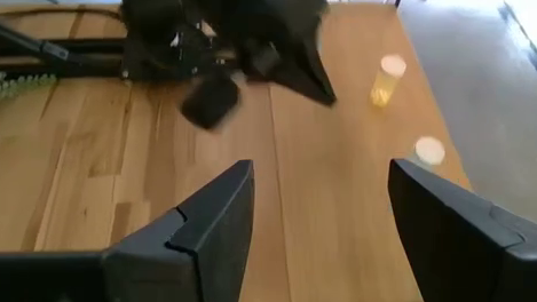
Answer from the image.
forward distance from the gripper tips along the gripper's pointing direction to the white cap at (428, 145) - 8.1 inches
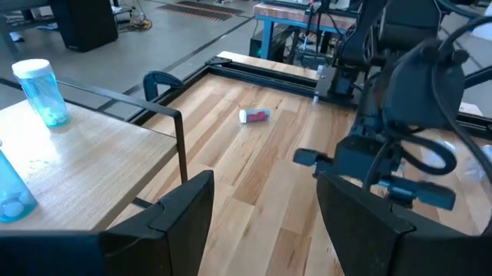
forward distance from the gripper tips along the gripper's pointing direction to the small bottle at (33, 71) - 5.0 inches
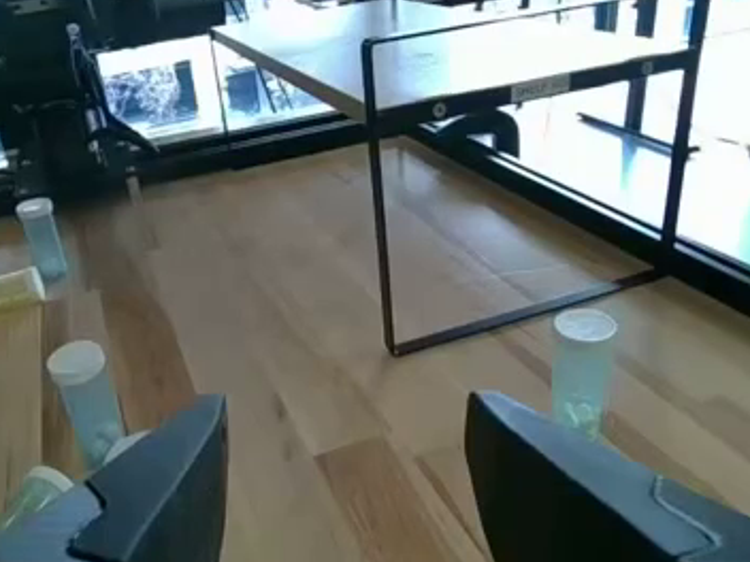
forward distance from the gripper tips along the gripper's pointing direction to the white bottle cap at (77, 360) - 8.1 inches
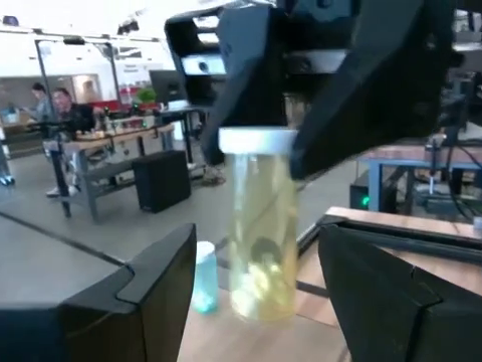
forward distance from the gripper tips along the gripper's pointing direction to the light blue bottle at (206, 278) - 6.0 inches
